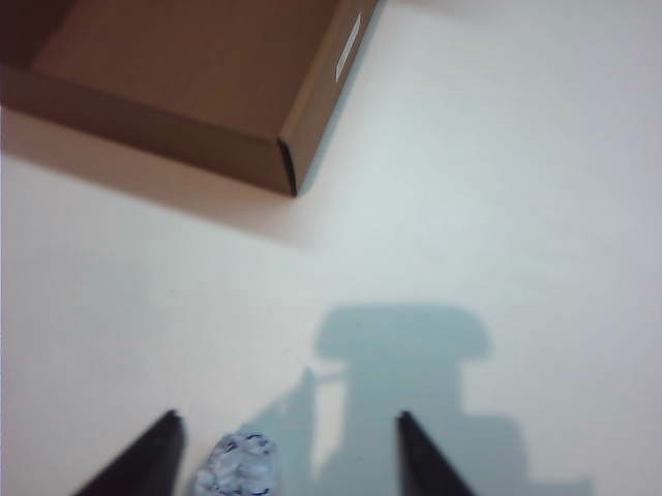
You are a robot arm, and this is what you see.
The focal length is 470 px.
more remote of the spot at <491, 344> and the spot at <429, 145>: the spot at <429, 145>
3D dist the spot at <491, 344> to the spot at <250, 115>: 20 cm
the spot at <120, 257> depth (from camera): 27 cm
the spot at <313, 466> or the spot at <391, 124> farther away: the spot at <391, 124>
the spot at <250, 115> distance from lens: 30 cm
camera depth of the spot at <47, 114>: 28 cm
3D distance between the spot at <47, 114> and the spot at <391, 124>: 21 cm
measured distance the spot at <313, 466> to the spot at <429, 145>: 19 cm
